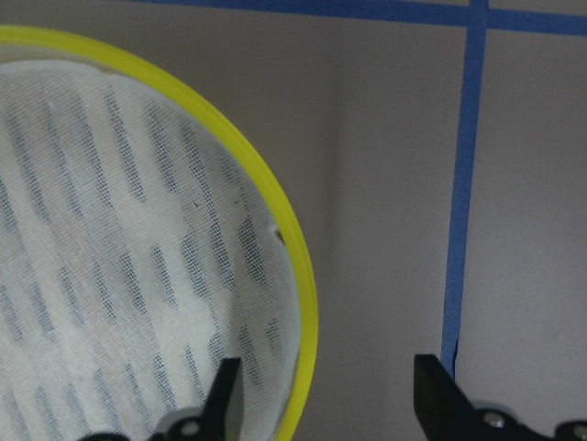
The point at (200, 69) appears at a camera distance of 20.2 centimeters.
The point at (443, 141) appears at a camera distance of 21.6 centimeters.
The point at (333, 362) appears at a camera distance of 22.8 centimeters.
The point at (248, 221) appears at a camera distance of 19.0 centimeters.
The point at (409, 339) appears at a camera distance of 22.9 centimeters.
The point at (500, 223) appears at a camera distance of 22.4 centimeters.
